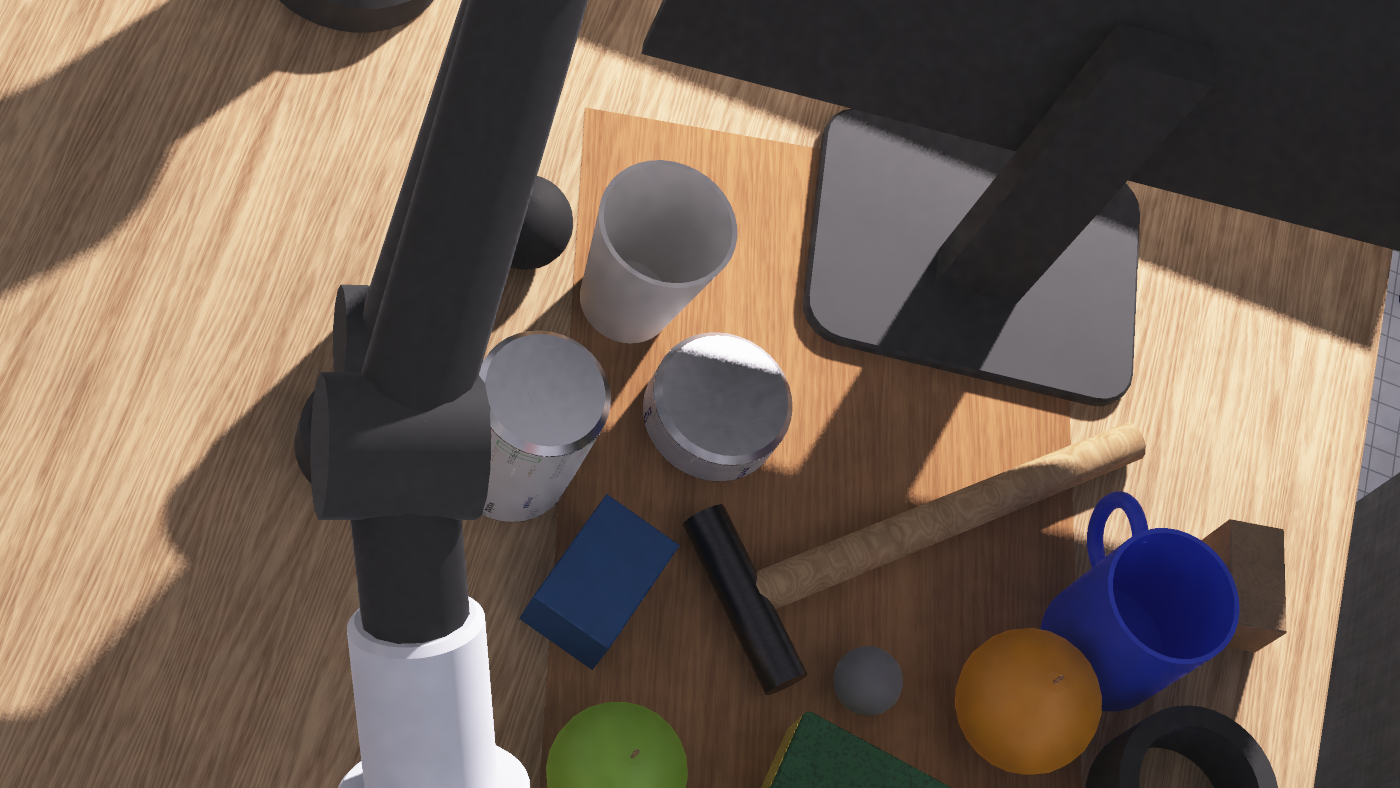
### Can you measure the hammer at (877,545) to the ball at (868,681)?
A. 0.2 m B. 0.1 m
B

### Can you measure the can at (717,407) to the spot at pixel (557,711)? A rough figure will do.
0.2 m

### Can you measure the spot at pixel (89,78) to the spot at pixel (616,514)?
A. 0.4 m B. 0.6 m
A

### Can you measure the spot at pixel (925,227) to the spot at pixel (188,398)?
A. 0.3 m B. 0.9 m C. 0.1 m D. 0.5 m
D

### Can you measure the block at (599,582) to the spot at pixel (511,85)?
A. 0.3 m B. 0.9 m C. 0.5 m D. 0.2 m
C

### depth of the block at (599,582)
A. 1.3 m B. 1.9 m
A

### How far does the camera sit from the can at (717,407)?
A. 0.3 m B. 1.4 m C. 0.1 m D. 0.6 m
B

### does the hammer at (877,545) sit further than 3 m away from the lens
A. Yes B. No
B

